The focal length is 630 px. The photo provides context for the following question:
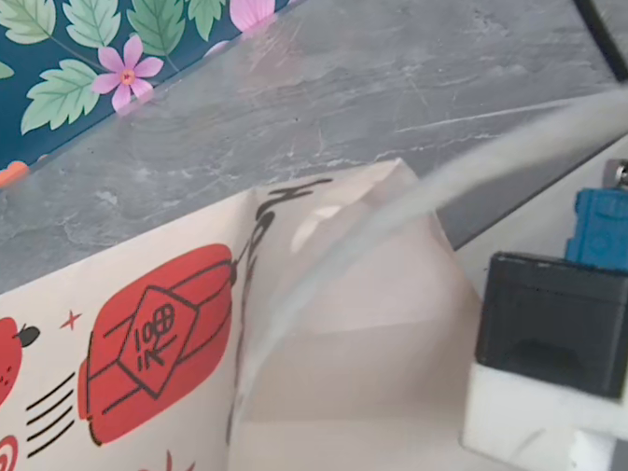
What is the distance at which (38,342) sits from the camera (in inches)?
8.00

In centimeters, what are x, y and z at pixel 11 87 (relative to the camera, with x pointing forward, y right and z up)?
(48.7, -24.8, 11.3)

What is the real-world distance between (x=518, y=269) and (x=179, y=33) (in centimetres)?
45.2

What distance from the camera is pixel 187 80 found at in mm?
511

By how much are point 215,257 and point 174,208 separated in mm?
270

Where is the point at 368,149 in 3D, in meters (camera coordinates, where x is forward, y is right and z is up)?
(0.418, 0.030, 0.050)

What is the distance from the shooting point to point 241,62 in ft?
1.667

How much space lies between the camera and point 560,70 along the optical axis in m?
0.418

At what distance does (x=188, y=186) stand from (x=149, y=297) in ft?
0.878

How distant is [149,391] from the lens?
157 mm

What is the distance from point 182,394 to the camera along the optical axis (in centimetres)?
15.0

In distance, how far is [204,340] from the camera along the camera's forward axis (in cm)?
15.5

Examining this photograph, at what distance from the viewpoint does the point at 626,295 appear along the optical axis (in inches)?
5.33

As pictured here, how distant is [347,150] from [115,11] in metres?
0.229

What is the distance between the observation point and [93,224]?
44.1 centimetres

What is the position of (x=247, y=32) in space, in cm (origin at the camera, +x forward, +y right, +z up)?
(55.6, -6.3, 16.4)
